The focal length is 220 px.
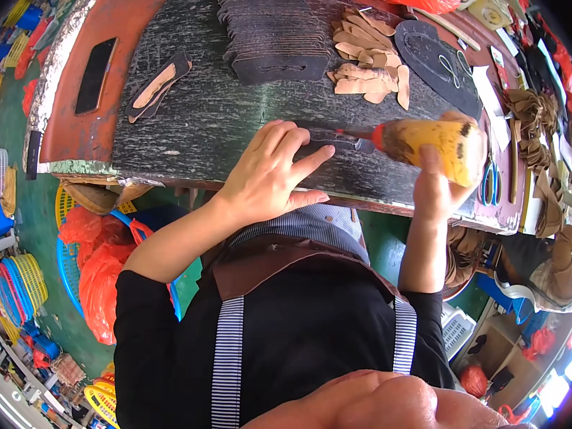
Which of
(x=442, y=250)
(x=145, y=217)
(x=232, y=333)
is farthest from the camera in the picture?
(x=145, y=217)

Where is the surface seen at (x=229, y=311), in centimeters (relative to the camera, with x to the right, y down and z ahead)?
(-5.7, 10.0, 20.5)

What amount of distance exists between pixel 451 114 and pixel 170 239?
0.341 m

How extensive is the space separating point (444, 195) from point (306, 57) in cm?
23.4

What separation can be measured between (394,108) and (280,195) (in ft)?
0.729

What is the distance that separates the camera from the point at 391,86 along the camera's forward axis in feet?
0.858

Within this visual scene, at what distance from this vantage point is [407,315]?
188 mm

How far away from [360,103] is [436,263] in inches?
9.89

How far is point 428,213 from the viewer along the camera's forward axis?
191 millimetres

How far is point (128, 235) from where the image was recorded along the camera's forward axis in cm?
52.5

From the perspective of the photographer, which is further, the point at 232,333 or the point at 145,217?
the point at 145,217

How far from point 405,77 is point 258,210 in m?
0.312

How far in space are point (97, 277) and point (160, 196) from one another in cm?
64.1

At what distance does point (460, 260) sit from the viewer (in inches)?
31.53

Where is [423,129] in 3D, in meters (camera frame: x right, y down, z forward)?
(0.111, -0.068, 0.142)

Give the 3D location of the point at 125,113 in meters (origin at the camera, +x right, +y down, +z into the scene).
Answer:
(-0.242, -0.157, 0.243)

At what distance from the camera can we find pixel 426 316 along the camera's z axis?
0.778 ft

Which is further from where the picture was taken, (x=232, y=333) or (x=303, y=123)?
(x=303, y=123)

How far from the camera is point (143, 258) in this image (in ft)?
0.833

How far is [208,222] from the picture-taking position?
0.847ft

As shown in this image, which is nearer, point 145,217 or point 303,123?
point 303,123

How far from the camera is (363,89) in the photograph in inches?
10.37

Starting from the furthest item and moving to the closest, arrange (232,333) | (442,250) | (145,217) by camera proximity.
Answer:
1. (145,217)
2. (442,250)
3. (232,333)
